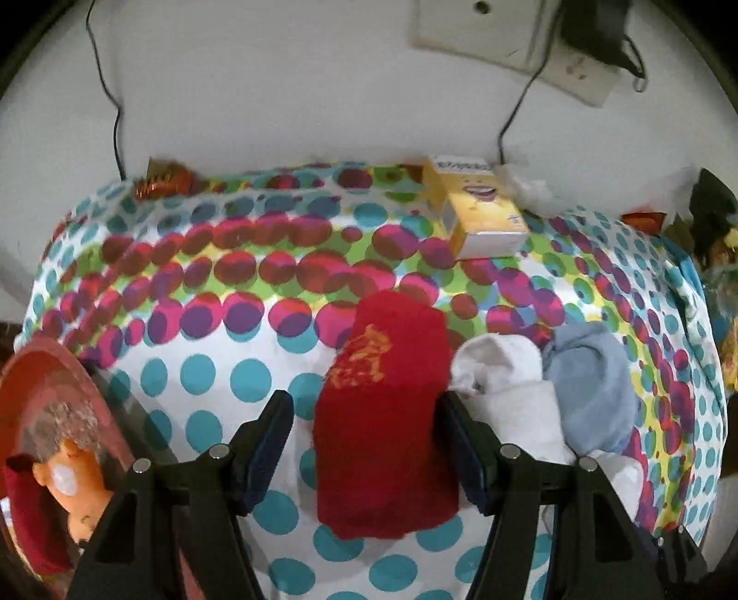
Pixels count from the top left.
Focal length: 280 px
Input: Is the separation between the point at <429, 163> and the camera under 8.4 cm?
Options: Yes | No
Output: No
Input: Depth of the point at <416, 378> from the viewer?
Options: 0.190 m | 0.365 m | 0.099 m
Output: 0.099 m
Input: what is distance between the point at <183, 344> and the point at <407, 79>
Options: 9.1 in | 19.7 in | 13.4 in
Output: 9.1 in
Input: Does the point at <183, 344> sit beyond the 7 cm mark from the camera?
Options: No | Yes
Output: Yes
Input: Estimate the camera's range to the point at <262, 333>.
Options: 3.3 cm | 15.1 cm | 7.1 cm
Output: 15.1 cm
